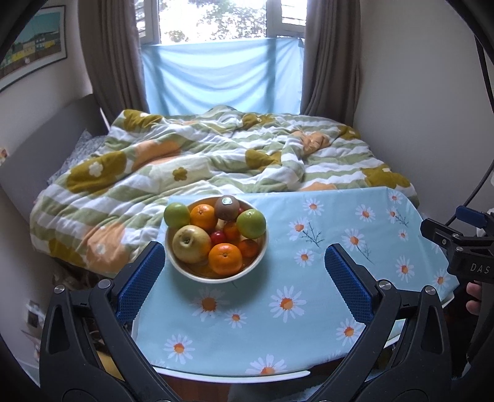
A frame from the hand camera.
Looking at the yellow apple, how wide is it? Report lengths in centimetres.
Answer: 6.7 cm.
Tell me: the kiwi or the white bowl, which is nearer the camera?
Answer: The white bowl.
